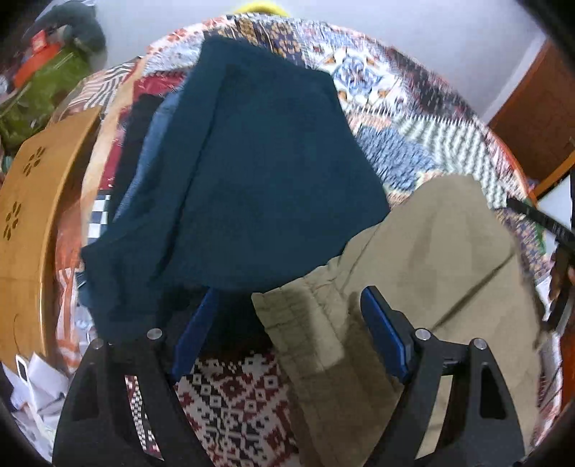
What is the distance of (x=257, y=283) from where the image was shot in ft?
0.48

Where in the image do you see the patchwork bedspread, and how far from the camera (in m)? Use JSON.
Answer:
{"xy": [234, 392], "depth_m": 0.135}

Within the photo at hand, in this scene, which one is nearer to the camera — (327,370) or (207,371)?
(327,370)

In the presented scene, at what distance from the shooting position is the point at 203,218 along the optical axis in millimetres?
145

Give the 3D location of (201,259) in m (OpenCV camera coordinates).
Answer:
(-0.058, 0.019, 0.139)

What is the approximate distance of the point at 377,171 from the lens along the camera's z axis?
0.23 meters

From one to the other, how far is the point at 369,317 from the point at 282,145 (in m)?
0.15

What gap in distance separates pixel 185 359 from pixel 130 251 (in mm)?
92

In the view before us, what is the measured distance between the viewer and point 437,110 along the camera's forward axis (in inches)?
13.00

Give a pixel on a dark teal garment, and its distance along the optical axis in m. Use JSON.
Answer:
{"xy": [252, 172], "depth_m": 0.166}

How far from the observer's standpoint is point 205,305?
3.66 inches

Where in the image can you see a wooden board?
(32,223)

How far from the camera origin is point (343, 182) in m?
0.19

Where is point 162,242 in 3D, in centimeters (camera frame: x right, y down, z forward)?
(-8.3, 0.7, 12.9)

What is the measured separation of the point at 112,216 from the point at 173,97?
14.6cm

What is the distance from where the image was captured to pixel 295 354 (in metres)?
0.11

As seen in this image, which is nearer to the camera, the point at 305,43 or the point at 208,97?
the point at 208,97

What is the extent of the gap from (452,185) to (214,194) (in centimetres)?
21.7

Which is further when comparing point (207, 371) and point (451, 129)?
point (451, 129)

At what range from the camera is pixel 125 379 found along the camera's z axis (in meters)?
0.12
